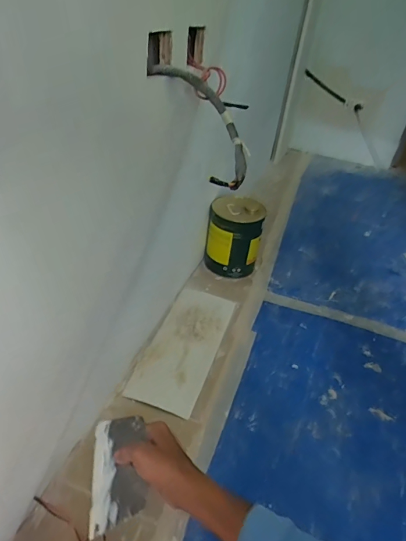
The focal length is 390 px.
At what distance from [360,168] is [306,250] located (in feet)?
4.07

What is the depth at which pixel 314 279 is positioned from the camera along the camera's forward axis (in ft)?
4.23

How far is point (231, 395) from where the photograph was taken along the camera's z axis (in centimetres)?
86.9

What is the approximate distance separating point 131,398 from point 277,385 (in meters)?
0.33

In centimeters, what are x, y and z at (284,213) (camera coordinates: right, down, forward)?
(34.0, -23.6, 162.4)

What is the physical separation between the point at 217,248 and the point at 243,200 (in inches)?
6.70

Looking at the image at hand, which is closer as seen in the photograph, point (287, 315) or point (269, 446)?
point (269, 446)

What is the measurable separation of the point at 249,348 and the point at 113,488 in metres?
0.56

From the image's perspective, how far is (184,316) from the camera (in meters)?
1.04

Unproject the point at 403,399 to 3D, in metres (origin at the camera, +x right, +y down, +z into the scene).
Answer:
(0.470, 0.302, 0.913)

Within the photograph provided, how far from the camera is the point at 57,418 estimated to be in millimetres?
576

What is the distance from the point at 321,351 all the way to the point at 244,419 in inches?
11.79

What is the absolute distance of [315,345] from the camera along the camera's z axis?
101.8cm

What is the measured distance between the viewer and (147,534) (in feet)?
2.06

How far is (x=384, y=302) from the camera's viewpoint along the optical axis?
122.7 centimetres

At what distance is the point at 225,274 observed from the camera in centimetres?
122.4

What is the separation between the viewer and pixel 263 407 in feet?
2.80

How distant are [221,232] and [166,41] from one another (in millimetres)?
647

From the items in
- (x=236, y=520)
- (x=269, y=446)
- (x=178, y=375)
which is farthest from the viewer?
(x=178, y=375)

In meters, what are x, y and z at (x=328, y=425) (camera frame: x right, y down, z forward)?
(0.268, 0.330, 0.831)

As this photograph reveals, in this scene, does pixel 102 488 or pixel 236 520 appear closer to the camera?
pixel 236 520

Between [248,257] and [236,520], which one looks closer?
[236,520]

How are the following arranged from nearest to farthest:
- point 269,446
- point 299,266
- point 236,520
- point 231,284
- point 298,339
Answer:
point 236,520 < point 269,446 < point 298,339 < point 231,284 < point 299,266
